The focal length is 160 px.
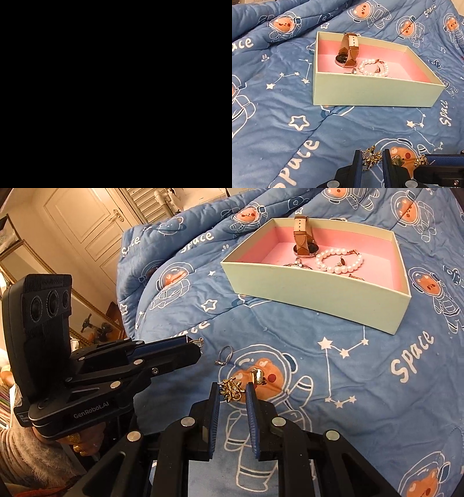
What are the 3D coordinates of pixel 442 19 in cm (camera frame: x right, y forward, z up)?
(30.5, 43.7, 26.7)

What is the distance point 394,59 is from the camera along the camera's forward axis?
1.154ft

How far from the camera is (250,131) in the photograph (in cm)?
14.4

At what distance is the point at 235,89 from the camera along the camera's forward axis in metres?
0.177

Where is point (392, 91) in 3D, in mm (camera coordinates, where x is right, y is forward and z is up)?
(60, 212, 4)

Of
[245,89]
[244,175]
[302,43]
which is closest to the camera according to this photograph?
[244,175]

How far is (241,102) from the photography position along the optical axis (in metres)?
0.165

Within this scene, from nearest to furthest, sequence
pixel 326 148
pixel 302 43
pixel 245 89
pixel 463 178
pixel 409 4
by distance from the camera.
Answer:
pixel 463 178, pixel 326 148, pixel 245 89, pixel 302 43, pixel 409 4

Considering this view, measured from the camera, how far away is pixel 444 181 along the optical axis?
9.3 centimetres

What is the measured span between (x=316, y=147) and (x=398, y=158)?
0.092 meters

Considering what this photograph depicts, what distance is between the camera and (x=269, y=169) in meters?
0.121

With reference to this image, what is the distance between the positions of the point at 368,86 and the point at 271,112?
12.2cm

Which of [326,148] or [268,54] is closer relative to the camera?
[326,148]

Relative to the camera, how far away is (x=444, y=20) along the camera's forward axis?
437 mm

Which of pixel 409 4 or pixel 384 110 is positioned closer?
pixel 384 110

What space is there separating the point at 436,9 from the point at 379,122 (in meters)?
0.466

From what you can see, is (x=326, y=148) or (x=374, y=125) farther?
(x=374, y=125)

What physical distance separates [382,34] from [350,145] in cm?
34.4

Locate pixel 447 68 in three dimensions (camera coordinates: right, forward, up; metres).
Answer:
(0.304, 0.430, 0.088)

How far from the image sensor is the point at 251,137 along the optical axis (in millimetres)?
139

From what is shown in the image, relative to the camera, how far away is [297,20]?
1.013ft

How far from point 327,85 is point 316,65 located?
27mm

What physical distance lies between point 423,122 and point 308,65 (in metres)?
0.211
